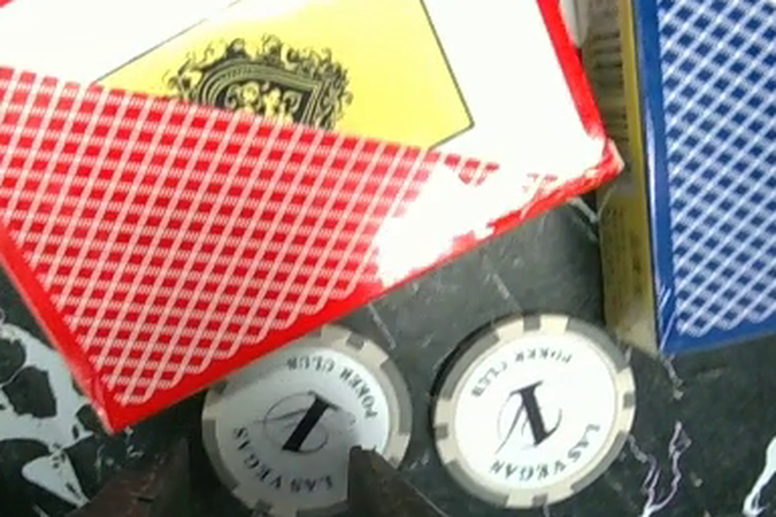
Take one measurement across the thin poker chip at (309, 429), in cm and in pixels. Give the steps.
Actual size: about 4.0 cm
Edge pixels: (223, 479), (402, 376)
Apparent size = sqrt((402 - 223)^2 + (479 - 376)^2) = 207 px
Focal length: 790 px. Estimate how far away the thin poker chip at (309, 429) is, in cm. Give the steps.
Depth = focal length * actual size / apparent size = 790 * 4.0 / 207 = 15.3 cm
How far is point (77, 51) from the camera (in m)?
0.111
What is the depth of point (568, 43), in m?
0.115
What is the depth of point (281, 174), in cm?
11.8
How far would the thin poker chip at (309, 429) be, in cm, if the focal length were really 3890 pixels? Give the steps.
Depth = focal length * actual size / apparent size = 3890 * 4.0 / 207 = 75.2 cm
